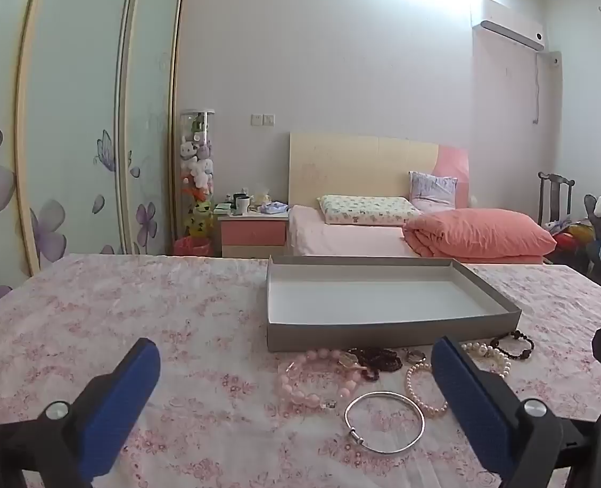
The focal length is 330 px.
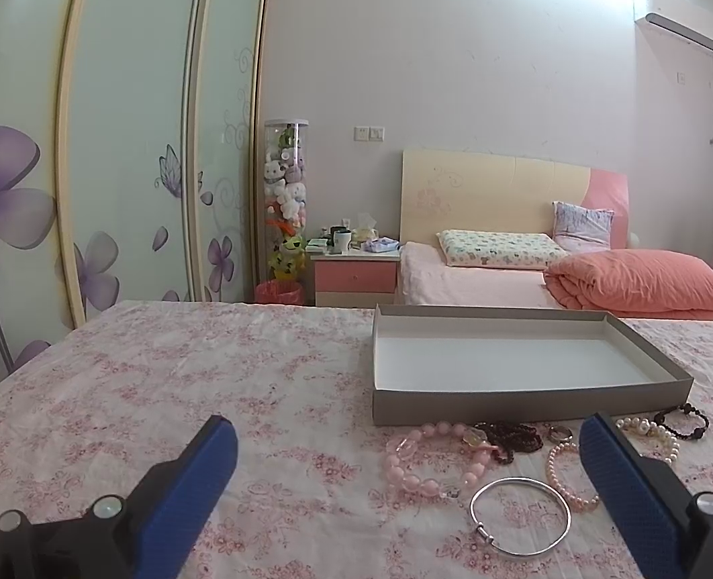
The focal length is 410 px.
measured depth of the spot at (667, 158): 2203 mm
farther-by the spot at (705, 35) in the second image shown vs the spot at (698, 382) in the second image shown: 1382 mm
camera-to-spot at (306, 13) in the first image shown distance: 2083 mm
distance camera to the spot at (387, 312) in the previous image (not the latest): 426 mm
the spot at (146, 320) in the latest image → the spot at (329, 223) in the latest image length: 1991 mm
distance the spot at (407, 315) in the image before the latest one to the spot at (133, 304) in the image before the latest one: 375 mm
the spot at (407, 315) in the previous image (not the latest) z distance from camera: 415 mm
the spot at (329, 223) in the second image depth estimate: 2488 mm
